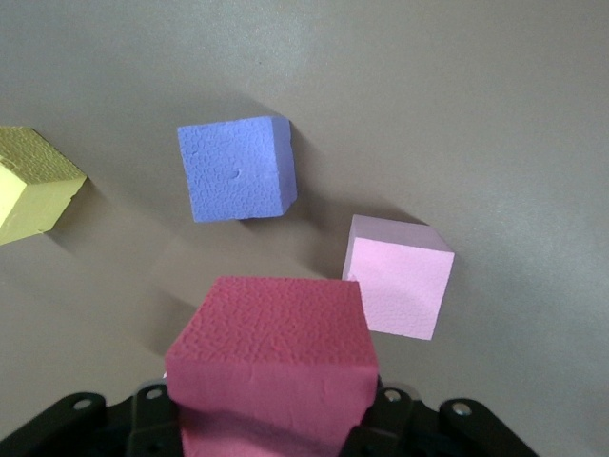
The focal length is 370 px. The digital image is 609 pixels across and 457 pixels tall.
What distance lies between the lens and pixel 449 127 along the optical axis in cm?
25.7

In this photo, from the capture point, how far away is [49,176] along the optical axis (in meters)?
0.266

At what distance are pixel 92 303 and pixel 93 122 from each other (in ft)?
0.515

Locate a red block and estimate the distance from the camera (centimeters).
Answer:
(271, 367), 9.9 centimeters

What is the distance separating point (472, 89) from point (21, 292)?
0.412 m

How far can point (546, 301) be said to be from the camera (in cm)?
28.1

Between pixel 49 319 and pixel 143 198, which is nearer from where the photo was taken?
pixel 143 198

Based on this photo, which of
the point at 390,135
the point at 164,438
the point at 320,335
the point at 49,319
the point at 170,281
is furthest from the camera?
the point at 49,319

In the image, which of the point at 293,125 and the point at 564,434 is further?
the point at 564,434

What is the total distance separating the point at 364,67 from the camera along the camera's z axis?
25.3 cm

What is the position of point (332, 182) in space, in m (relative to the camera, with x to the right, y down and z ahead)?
(0.019, -0.037, 0.276)

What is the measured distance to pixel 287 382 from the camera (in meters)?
0.100

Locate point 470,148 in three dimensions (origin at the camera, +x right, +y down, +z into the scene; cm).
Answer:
(11.5, -6.0, 25.9)

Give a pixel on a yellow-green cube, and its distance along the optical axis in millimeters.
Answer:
[29,181], 247 millimeters

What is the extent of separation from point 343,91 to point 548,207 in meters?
0.169

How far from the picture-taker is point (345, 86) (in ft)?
0.847

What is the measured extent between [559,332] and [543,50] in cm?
20.7

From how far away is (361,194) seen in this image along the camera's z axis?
0.276m

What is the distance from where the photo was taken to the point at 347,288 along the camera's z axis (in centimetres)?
14.2
